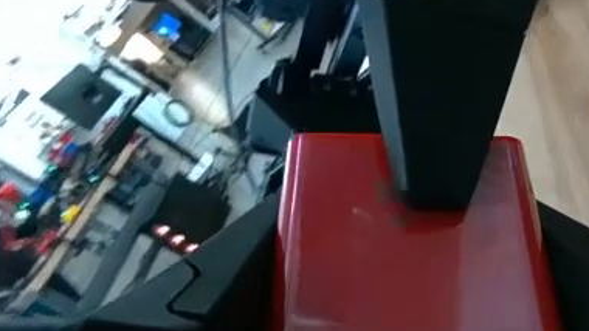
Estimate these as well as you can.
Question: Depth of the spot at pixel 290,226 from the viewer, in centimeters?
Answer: 8.3 cm

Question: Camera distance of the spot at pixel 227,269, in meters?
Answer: 0.074 m

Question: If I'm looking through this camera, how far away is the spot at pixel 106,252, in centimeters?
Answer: 317.6 cm

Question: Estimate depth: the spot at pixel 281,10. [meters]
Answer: 0.165 m

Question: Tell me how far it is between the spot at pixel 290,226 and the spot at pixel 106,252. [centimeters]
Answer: 332.2 cm

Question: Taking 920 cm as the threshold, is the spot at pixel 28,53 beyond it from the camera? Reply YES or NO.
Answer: NO

